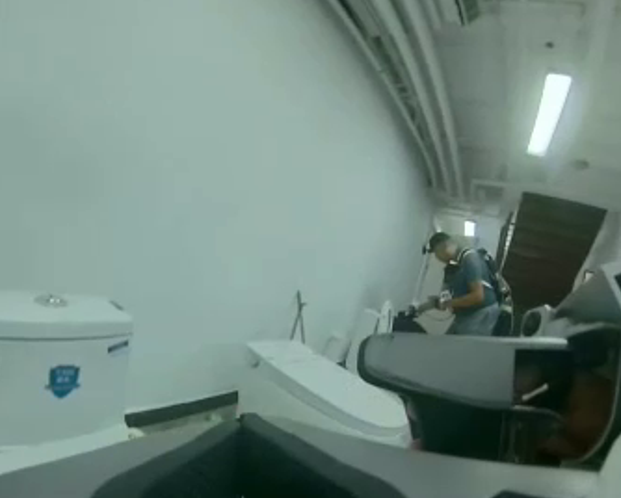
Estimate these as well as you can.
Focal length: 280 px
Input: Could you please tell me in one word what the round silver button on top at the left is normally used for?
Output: Flushing
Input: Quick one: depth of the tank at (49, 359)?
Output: 0.330 m
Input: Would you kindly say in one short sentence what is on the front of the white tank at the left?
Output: A blue shield-shaped sticker is on the front of the tank.
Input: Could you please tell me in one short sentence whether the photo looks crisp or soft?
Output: The photo looks soft and a little hazy, with little fine detail.
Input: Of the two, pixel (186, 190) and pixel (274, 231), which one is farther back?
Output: Pixel (274, 231)
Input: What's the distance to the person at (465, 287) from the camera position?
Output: 2.412 m
